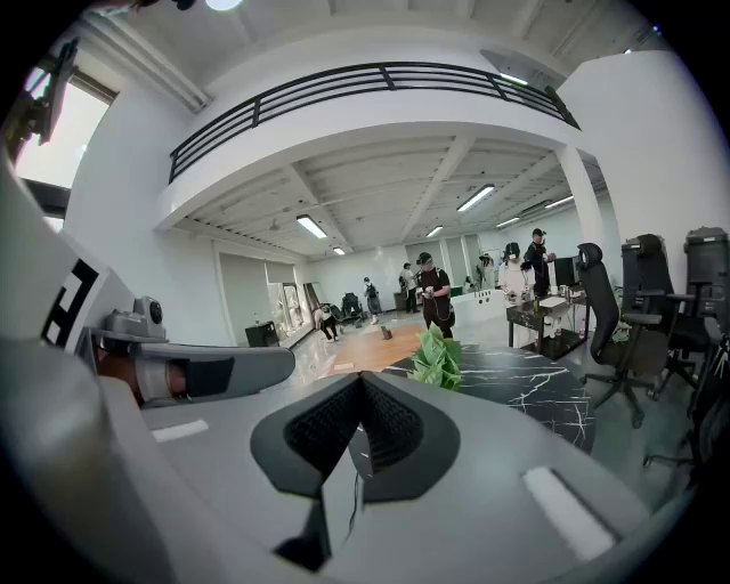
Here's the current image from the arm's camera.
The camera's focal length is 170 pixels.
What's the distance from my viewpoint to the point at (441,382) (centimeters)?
Around 40.3 cm.

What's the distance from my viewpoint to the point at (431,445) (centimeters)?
Around 6.6 cm.

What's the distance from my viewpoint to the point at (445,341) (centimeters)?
Around 44.7 cm.

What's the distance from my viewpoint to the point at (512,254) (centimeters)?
Around 168.6 cm.

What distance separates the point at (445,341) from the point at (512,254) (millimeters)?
Around 2071 mm.

